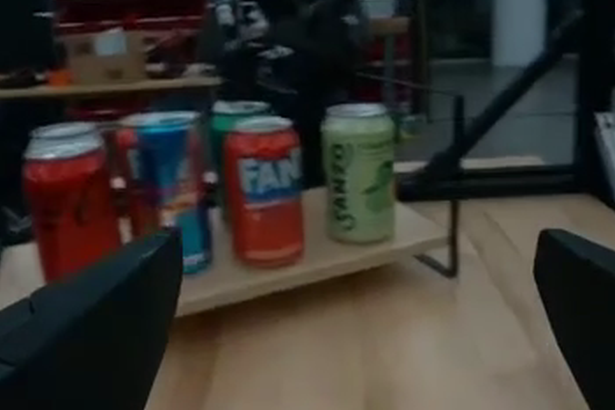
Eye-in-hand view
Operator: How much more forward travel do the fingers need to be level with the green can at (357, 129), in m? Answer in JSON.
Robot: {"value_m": 0.392}
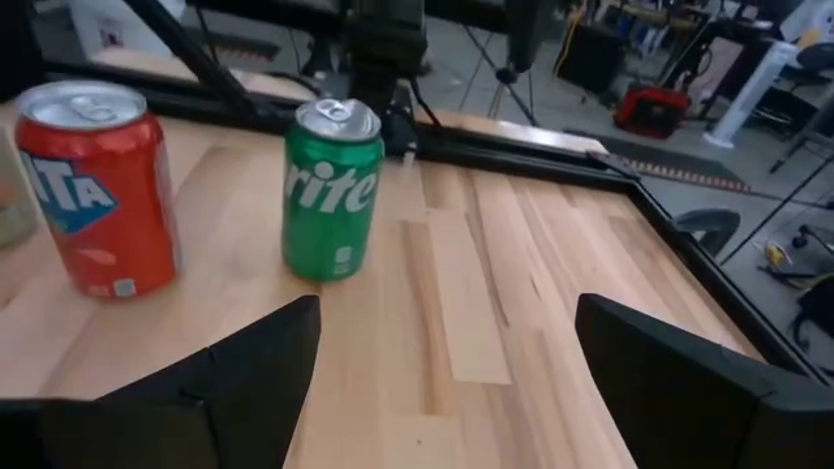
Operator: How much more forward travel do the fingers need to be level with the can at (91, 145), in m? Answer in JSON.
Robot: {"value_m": 0.114}
